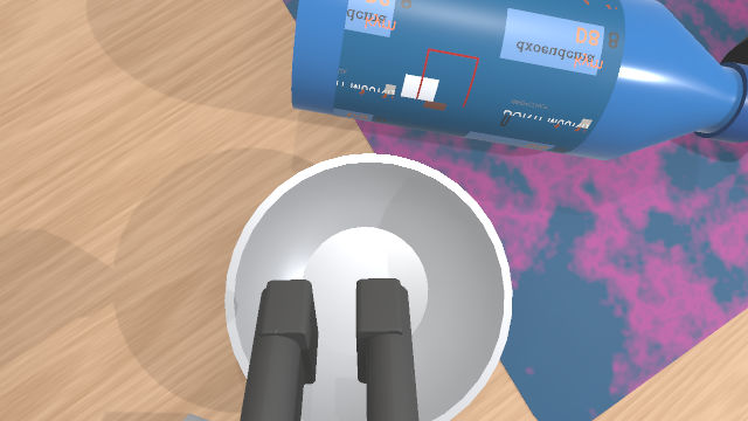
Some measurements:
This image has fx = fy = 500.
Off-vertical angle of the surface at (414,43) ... 66 degrees
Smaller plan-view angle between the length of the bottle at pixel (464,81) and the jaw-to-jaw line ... 9 degrees
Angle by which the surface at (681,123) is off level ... 58 degrees
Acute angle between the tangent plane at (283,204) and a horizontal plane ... 70 degrees
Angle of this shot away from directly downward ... 9 degrees
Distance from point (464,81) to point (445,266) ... 7.5 cm
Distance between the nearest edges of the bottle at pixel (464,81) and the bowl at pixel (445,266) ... 1.3 cm
